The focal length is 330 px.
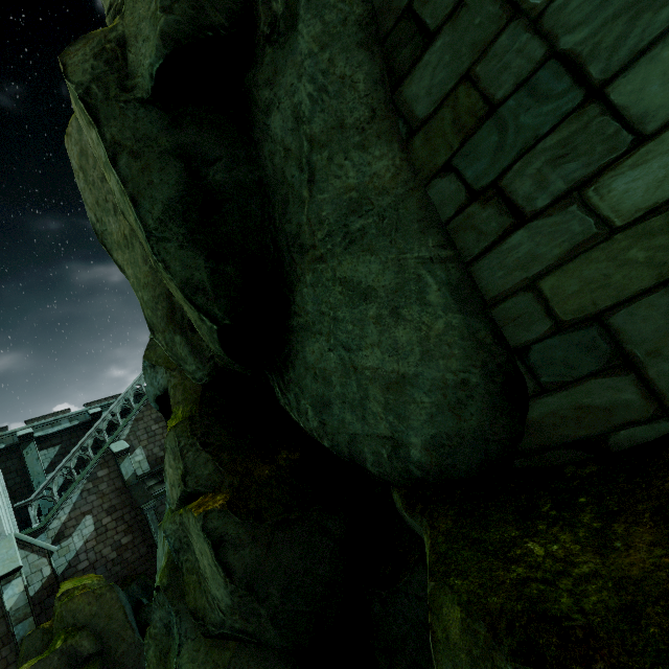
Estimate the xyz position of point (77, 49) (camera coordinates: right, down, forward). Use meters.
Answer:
(-3.26, -3.62, 4.25)

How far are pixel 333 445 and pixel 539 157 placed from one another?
11.2 feet

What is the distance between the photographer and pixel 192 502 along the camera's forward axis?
5941 millimetres

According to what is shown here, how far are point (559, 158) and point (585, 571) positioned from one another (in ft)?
9.00

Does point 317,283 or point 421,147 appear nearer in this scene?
point 421,147

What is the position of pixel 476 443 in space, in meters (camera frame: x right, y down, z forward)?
(1.35, 1.04, 3.18)

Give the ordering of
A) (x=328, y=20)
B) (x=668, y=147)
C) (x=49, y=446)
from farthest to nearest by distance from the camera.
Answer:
1. (x=49, y=446)
2. (x=328, y=20)
3. (x=668, y=147)

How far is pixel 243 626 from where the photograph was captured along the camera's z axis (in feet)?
16.3

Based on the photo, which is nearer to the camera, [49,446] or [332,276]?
[332,276]

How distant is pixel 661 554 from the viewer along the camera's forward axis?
1.75 metres

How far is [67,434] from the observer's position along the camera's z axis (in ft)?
65.0

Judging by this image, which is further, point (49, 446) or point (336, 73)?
point (49, 446)

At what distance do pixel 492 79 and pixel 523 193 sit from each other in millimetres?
942

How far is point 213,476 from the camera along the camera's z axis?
18.9ft

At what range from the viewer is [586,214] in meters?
2.46

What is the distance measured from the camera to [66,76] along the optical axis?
4223mm

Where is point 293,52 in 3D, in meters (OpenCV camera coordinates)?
(-0.44, -3.02, 3.59)

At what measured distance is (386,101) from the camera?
10.7ft

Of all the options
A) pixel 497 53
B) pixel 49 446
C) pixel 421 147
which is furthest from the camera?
pixel 49 446

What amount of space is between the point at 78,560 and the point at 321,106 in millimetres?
21591

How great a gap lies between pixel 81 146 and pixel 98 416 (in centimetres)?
2000

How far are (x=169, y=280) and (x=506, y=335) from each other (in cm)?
367

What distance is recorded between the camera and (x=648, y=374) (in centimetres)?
240
